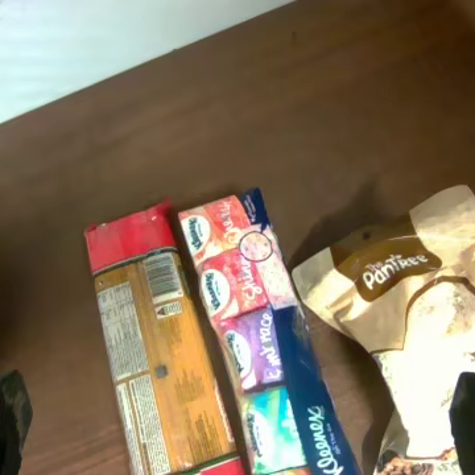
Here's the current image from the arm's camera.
### L/R offset to the multicolour pack near (296, 440) from the tips (inches)? Reply in plain English.
1.4 in to the right to line up with the multicolour pack near (296, 440).

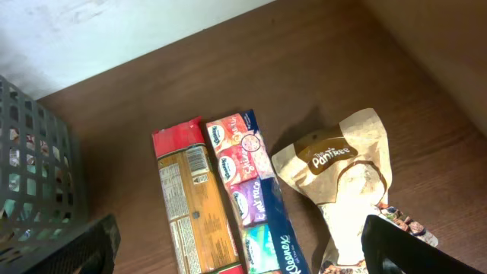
### L/R offset to the multicolour pack near (275, 256) from the tips (inches)? Reply in plain English.
1.5 in to the right to line up with the multicolour pack near (275, 256).

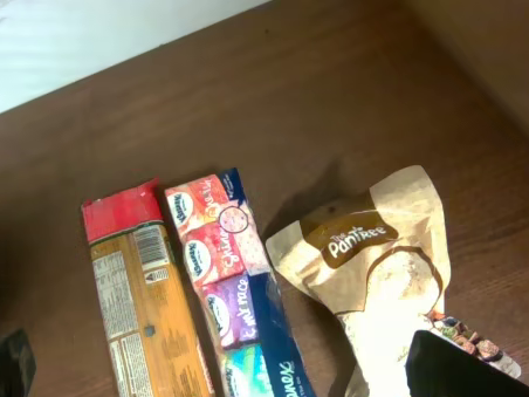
### L/R offset to the multicolour pack near (269, 392) from the tips (inches)? Reply in plain English.
1.4 in to the right to line up with the multicolour pack near (269, 392).

